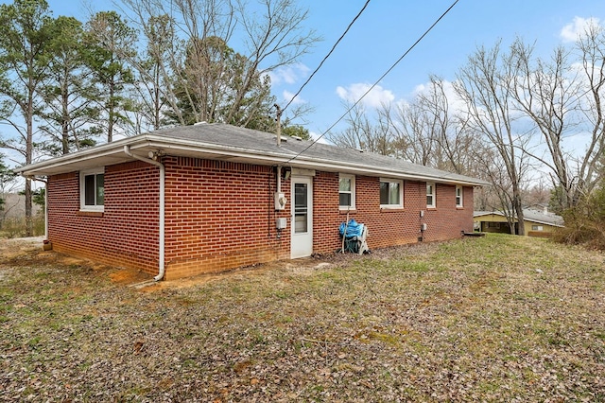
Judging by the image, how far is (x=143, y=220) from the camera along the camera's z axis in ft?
20.8

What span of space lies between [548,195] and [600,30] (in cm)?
2692

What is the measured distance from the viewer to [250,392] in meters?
2.53

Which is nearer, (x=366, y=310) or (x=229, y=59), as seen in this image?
(x=366, y=310)

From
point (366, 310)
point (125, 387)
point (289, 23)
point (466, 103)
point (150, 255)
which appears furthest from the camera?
point (466, 103)

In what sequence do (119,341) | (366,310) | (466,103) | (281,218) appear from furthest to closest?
(466,103) → (281,218) → (366,310) → (119,341)

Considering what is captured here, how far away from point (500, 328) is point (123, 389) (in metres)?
3.78

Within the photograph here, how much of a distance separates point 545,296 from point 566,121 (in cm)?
2149

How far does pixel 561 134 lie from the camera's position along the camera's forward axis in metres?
21.4

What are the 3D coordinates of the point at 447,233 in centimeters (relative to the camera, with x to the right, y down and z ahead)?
(590, 129, 1359)

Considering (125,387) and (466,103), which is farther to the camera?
(466,103)

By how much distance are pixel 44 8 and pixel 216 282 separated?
1974 centimetres

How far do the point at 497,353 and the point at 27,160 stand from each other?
22.8 m

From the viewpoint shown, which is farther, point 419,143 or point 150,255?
point 419,143

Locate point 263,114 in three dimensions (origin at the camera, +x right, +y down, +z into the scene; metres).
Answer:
(-2.55, -5.63, 21.75)

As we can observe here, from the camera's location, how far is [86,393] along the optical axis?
2.53m

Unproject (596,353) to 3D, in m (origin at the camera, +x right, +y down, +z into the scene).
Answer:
(2.75, 1.42, 3.12)

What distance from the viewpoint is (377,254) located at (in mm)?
9047

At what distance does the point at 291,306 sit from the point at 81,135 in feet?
66.0

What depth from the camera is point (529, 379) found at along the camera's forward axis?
8.85ft

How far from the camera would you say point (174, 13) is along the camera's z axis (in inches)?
703

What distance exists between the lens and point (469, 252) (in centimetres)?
966

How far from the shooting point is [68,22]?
17.6 metres
